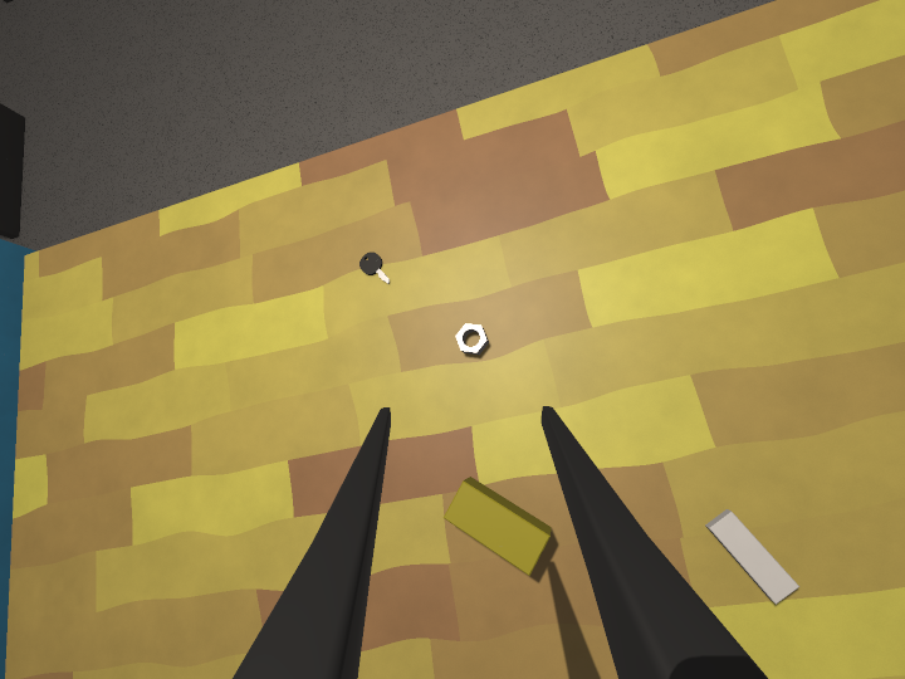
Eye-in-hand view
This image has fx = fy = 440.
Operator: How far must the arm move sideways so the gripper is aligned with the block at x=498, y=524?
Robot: right by 3.5 centimeters
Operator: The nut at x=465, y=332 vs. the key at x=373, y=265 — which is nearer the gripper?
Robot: the nut
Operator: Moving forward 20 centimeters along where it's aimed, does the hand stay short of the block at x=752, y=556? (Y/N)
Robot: N
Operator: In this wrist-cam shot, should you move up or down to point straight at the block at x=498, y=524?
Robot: down
